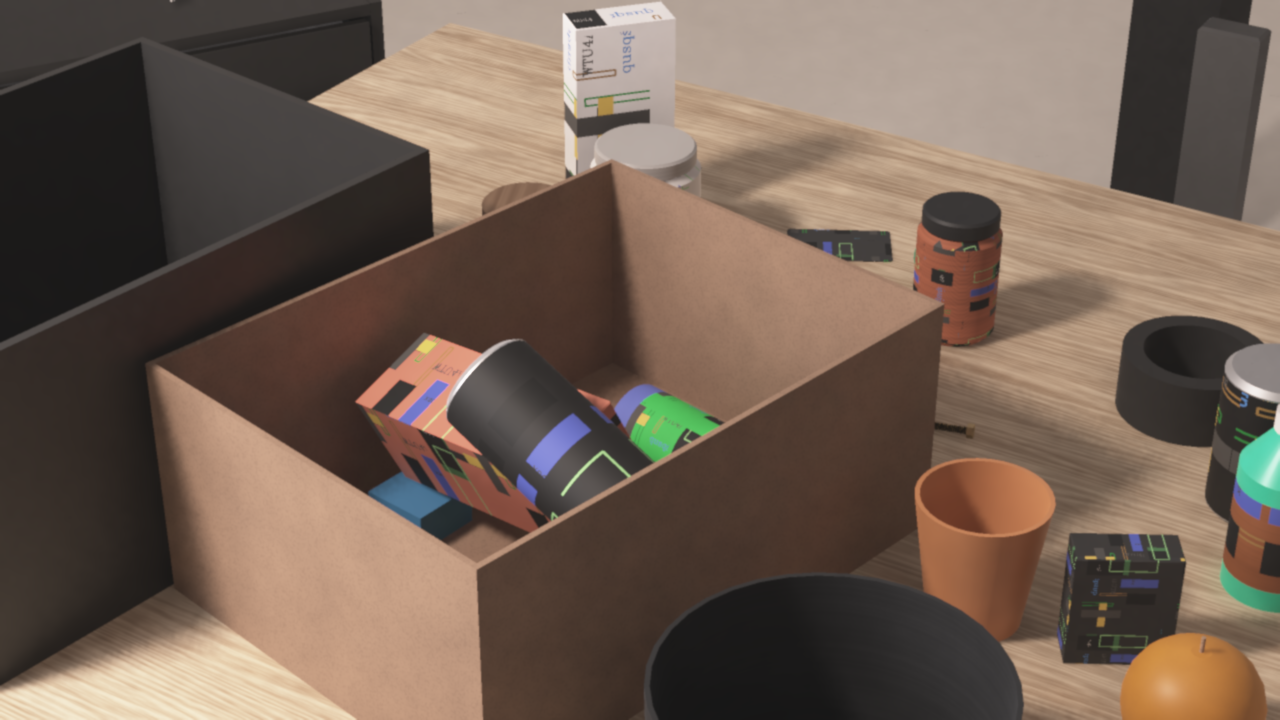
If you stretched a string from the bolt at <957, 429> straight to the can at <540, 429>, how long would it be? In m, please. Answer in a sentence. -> Going straight from the bolt at <957, 429> to the can at <540, 429> covers 0.43 metres.
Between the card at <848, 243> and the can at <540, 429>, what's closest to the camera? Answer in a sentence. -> From the camera's viewpoint, the closer of the card at <848, 243> and the can at <540, 429> is the can.
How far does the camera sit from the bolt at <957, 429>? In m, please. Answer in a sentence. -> From where the picture was taken, the bolt at <957, 429> is about 1.59 metres away.
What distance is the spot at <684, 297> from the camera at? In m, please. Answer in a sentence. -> Looking through the camera, the spot at <684, 297> is about 1.59 metres away.
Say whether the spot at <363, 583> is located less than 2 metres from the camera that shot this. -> yep
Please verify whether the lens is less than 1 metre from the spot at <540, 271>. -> nope
